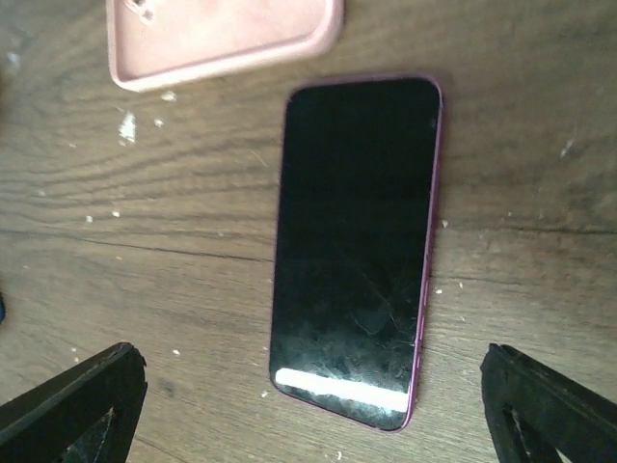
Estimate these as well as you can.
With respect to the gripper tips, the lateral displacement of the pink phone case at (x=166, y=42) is 0.086 m to the left.
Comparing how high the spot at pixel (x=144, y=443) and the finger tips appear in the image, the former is lower.
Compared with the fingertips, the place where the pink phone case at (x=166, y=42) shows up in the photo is higher.
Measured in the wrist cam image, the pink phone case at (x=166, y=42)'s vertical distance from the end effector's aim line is 0.079 m up.
